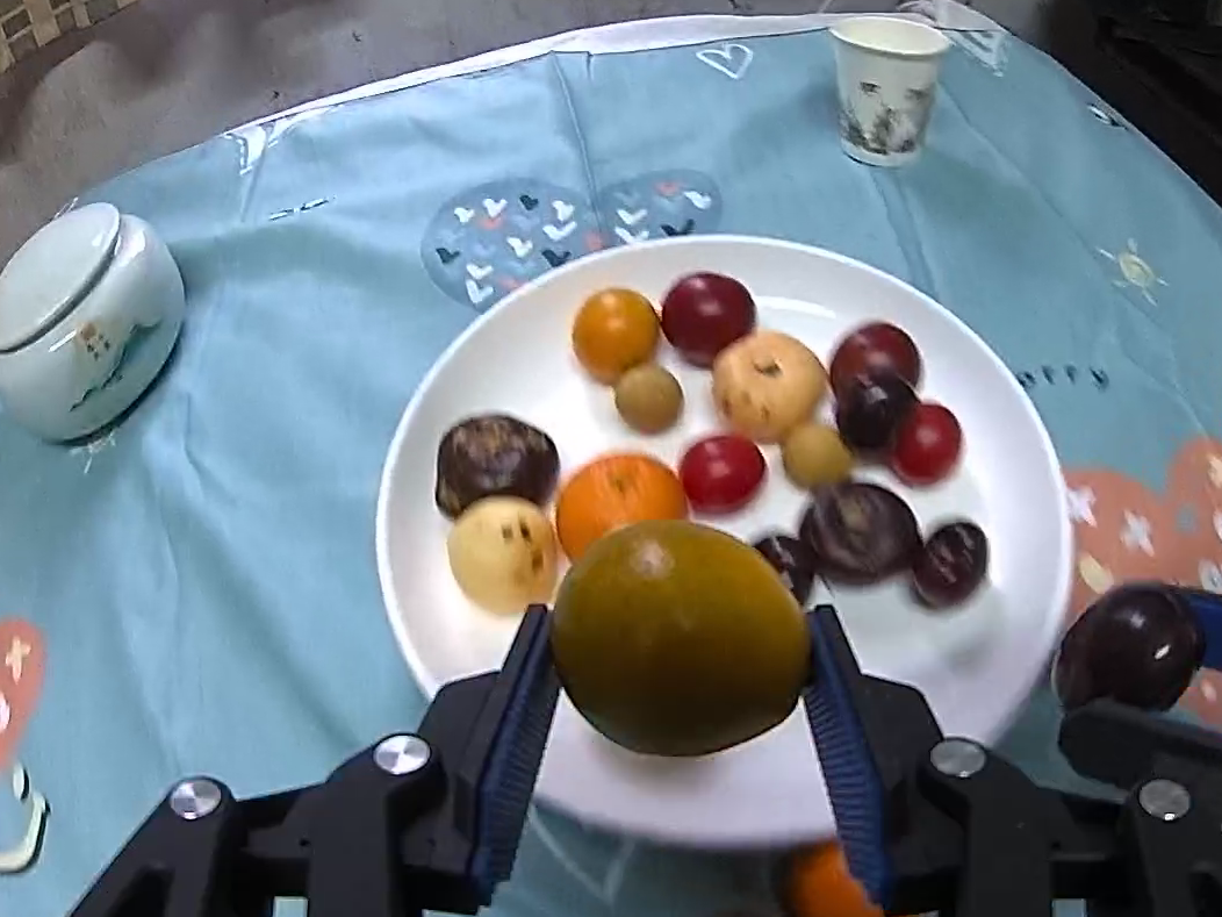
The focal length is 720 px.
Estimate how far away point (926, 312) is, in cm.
29.6
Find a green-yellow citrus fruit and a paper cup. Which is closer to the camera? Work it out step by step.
Green-yellow citrus fruit: pixel (677, 637), depth ~ 10.1 cm
Paper cup: pixel (885, 91), depth ~ 36.6 cm
Depths: 10.1 < 36.6
Closer to the camera: green-yellow citrus fruit
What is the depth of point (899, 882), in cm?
6.5
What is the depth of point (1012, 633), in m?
0.222
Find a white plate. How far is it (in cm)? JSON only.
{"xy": [1014, 388], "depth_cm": 26.8}
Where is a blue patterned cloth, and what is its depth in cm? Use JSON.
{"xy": [213, 574], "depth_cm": 25.2}
